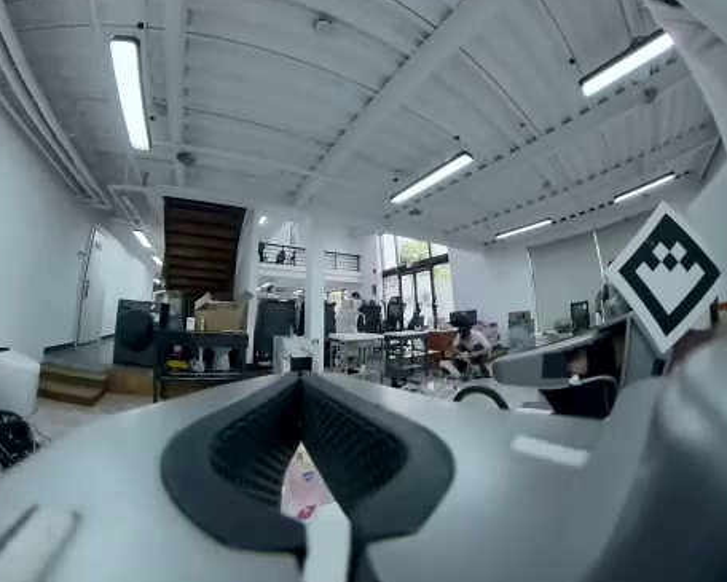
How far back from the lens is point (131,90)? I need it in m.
Approximately 0.775 meters

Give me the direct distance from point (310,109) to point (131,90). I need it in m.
Approximately 1.485 meters

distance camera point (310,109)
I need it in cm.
Approximately 176.6 centimeters

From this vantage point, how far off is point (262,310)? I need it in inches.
Approximately 126.3 inches

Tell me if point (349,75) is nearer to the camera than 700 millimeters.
No

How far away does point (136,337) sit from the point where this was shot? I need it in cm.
Approximately 214.4 centimeters

